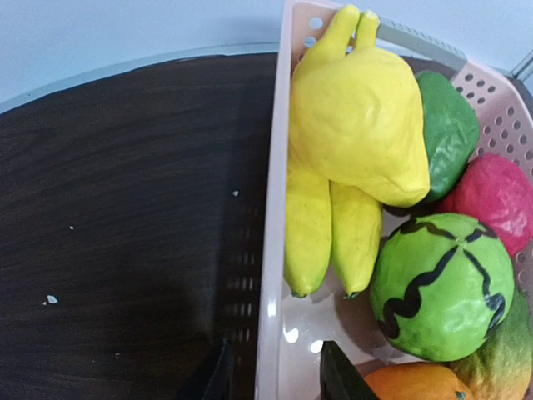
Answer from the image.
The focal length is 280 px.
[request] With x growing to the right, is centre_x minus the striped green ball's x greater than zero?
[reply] No.
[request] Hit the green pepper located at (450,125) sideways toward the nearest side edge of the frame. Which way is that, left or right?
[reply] Right.
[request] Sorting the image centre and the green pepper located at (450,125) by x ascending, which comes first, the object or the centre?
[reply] The centre.
